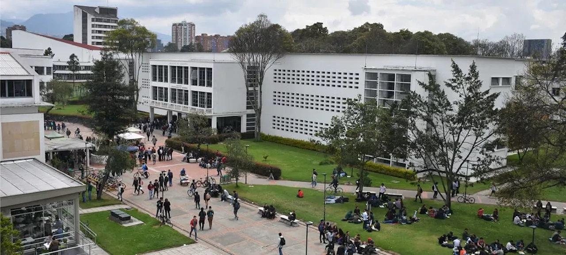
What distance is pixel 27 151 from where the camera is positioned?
2789 centimetres

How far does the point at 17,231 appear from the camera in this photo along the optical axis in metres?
15.8

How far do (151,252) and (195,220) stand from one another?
281 centimetres

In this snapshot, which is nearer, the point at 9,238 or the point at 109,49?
the point at 9,238

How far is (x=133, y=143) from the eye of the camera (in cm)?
4828

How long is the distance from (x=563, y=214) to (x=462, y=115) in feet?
31.3

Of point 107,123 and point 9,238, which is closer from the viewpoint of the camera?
point 9,238

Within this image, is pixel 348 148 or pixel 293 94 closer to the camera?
pixel 348 148

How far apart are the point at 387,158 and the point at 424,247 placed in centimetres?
1900

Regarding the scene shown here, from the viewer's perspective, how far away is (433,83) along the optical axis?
30.7 metres

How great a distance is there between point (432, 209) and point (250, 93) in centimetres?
3304

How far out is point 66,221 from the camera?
23.9 meters

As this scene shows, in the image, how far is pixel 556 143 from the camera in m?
26.8

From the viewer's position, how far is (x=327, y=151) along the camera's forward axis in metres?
35.9

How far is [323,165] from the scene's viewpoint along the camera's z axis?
44.0 metres

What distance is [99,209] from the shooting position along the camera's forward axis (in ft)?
99.0

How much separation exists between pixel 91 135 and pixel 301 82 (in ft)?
76.2

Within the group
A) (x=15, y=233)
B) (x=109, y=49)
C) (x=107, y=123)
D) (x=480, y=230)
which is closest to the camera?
(x=15, y=233)

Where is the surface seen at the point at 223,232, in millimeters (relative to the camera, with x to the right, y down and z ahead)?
(-3130, 5515, 26719)

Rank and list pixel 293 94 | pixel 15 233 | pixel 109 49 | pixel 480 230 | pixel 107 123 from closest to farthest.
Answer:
pixel 15 233 → pixel 480 230 → pixel 107 123 → pixel 293 94 → pixel 109 49

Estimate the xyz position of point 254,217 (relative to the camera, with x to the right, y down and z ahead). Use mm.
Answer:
(-1662, 5230, 29578)

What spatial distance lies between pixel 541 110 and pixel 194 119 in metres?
31.7

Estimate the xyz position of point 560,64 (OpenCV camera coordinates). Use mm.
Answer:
(13411, -3061, 24578)
